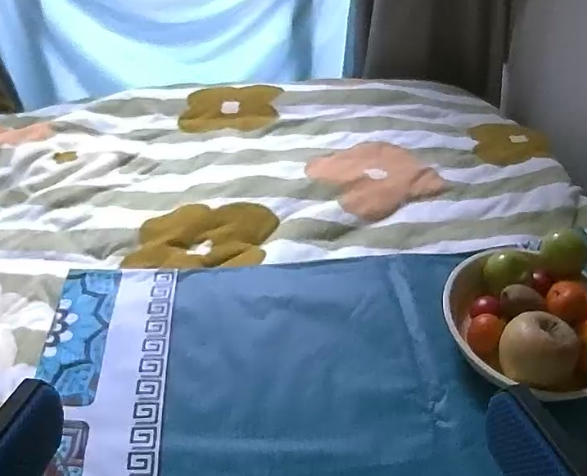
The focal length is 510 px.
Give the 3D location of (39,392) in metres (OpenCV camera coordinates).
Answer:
(-0.055, 0.034, 0.097)

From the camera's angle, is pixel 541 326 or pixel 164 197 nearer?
pixel 541 326

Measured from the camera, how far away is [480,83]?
5.191ft

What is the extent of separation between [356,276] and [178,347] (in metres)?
0.201

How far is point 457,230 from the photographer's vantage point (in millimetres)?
905

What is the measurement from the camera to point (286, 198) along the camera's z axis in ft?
3.175

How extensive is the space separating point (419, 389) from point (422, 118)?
96.8cm

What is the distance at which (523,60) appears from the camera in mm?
1399

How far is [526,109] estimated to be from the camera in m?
1.440

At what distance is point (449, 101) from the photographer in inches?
53.22

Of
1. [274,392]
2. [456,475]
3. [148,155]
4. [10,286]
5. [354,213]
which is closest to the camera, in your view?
[456,475]

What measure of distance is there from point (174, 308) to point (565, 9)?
1303 mm

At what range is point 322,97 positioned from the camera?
1.309 metres

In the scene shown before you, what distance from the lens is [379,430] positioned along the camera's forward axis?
0.383 m

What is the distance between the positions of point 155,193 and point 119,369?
625 mm

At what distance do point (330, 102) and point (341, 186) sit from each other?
37.7 centimetres

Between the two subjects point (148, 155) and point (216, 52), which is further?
point (216, 52)

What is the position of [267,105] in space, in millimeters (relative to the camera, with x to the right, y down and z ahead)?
(-67, -346, 1281)

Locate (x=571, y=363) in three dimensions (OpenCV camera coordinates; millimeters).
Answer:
(232, 104, 366)

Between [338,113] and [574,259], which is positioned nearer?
[574,259]

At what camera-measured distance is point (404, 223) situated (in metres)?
0.931

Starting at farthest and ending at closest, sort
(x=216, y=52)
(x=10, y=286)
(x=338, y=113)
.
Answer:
(x=216, y=52) → (x=338, y=113) → (x=10, y=286)

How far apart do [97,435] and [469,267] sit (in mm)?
389
